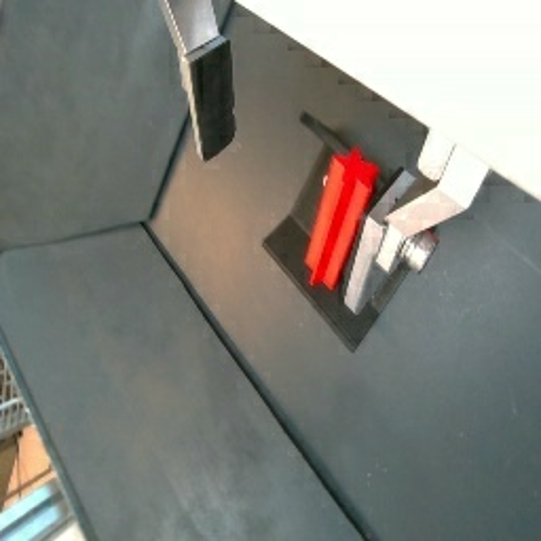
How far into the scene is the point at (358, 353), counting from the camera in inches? about 13.1 inches
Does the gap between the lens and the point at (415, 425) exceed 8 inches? yes
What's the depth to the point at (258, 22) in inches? about 14.0 inches
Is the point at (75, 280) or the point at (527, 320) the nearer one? the point at (527, 320)
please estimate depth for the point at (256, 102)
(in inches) about 14.4 inches
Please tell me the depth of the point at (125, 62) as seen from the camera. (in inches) about 14.9 inches
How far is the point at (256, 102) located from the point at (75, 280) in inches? about 11.7 inches
